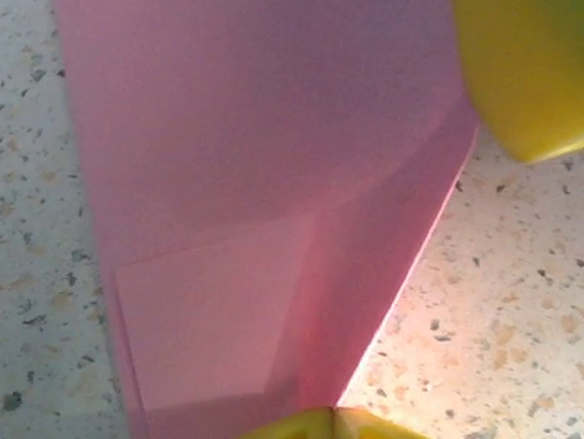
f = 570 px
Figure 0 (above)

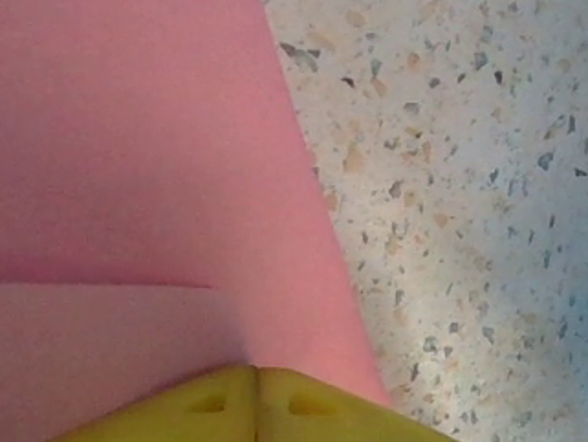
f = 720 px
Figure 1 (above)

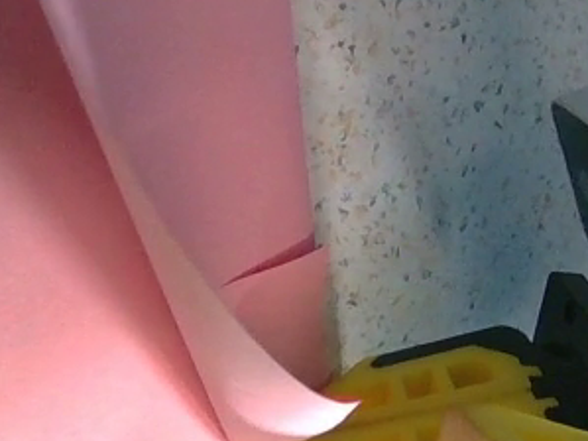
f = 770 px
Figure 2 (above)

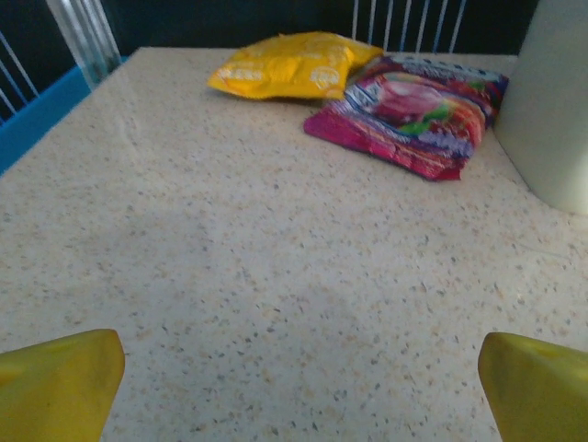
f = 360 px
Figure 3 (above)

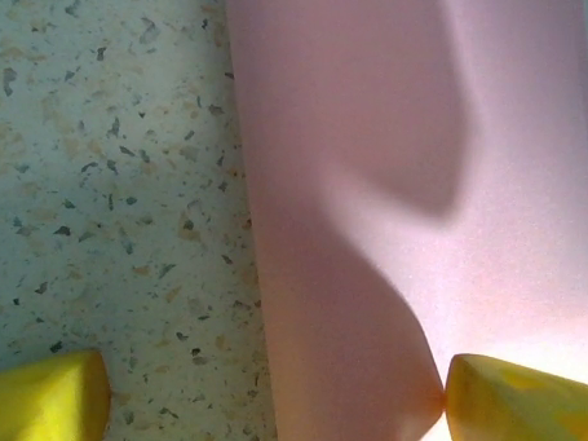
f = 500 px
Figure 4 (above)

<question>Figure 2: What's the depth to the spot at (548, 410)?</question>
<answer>~176 mm</answer>
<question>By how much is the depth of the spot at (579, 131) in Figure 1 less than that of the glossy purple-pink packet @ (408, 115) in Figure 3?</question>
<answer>140 mm</answer>
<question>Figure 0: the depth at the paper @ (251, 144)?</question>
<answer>~126 mm</answer>
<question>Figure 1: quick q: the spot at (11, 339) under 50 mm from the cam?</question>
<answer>no</answer>
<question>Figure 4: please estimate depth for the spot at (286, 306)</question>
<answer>~96 mm</answer>
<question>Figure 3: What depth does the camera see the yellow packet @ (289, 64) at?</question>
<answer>~315 mm</answer>
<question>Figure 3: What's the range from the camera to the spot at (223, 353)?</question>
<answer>~178 mm</answer>
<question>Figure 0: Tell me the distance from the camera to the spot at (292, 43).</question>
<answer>~134 mm</answer>
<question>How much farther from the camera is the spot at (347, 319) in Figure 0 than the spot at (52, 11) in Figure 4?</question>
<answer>21 mm</answer>
